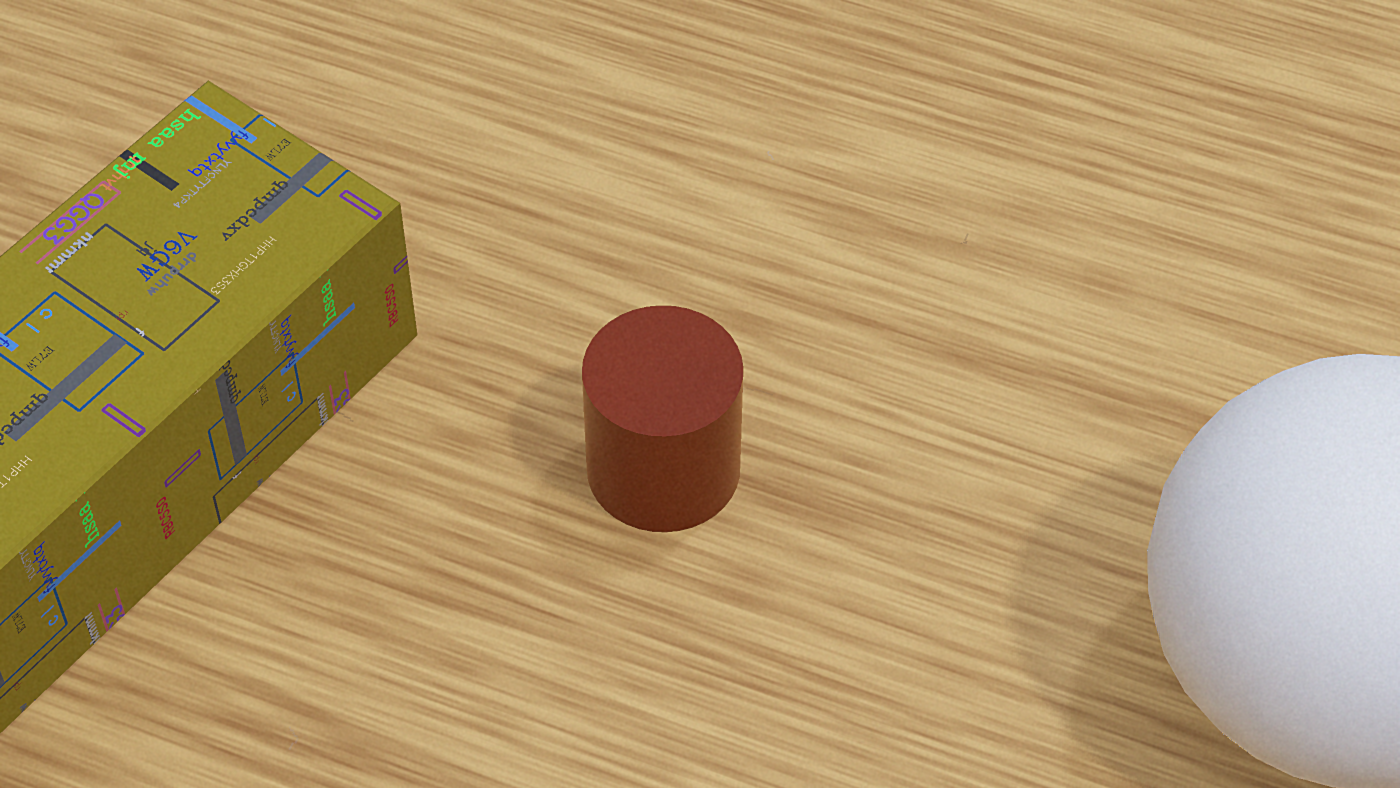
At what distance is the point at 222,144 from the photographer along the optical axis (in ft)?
1.525

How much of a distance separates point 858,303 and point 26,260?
0.478 feet

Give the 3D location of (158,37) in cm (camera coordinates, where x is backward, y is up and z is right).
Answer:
(-53.1, 6.9, -10.4)

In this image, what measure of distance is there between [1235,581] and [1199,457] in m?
0.024

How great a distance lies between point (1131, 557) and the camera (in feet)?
1.522

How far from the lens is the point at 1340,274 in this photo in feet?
1.638

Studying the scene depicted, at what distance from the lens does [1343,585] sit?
39.2cm

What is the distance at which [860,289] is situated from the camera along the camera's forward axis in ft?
1.629

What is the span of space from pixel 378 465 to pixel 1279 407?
0.156 meters

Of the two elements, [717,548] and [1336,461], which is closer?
[1336,461]

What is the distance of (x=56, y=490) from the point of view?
0.424 metres

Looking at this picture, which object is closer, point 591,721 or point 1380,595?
point 1380,595

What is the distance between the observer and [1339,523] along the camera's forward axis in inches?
15.48

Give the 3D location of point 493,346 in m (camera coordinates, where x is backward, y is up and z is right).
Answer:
(-0.489, 0.008, -0.037)

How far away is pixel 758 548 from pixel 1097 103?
0.392 ft

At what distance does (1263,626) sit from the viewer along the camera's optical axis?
0.398 meters

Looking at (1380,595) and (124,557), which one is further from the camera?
(124,557)

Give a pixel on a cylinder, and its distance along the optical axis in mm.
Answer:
[663,417], 445 mm
